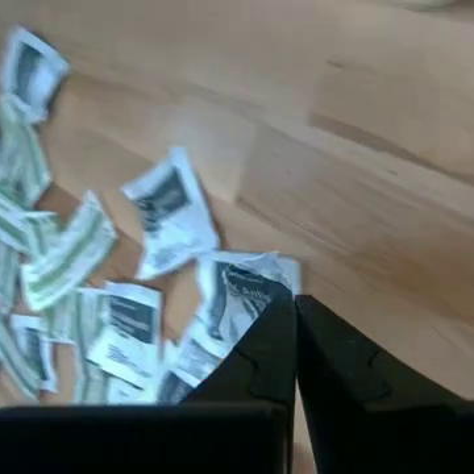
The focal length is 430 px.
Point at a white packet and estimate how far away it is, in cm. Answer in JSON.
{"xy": [166, 196], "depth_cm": 21.1}
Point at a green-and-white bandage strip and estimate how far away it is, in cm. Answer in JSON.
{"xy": [58, 271], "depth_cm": 26.7}
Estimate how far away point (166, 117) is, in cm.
21.0
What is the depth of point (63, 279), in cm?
26.5
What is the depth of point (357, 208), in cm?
15.5
